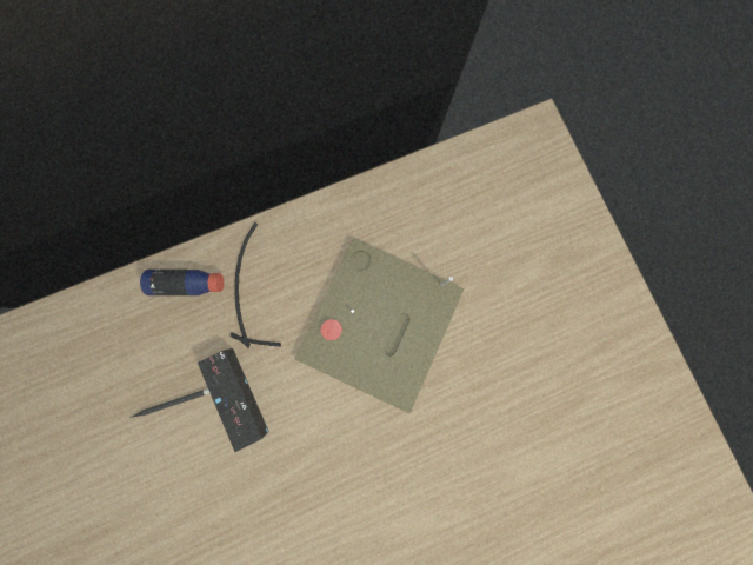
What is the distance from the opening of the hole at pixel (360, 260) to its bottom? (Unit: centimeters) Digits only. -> 0.8
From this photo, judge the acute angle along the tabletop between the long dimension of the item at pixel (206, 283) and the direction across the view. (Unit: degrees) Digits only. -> 0
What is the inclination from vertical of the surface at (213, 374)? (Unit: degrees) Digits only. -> 90
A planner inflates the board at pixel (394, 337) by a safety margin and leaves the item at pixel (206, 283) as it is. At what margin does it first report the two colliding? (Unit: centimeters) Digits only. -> 15.3
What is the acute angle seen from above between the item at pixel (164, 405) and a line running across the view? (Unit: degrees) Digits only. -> 18
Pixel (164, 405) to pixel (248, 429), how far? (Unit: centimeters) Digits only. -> 14.7
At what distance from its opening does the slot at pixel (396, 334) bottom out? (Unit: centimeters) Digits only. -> 0.9
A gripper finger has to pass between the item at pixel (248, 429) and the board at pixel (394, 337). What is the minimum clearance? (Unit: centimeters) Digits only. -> 8.5
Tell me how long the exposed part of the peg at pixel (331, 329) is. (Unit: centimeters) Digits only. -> 1.0
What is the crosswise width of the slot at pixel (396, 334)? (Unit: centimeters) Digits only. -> 2.0
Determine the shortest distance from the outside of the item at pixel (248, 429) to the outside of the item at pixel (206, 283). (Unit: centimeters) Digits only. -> 9.1
